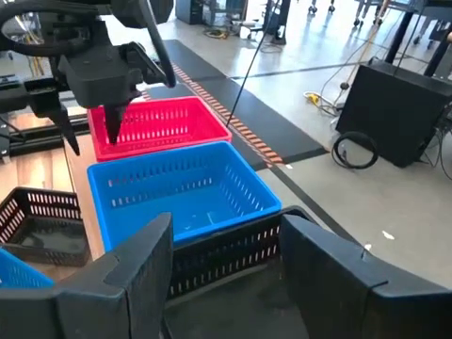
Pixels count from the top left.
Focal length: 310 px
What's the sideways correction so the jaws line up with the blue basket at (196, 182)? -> Best guess: 1.8 centimeters to the left.
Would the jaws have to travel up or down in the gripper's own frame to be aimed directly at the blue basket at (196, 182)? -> Move the gripper down.
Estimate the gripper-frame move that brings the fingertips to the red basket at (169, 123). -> Move the gripper 5.8 centimeters to the left, 3.3 centimeters down and 33.0 centimeters forward.
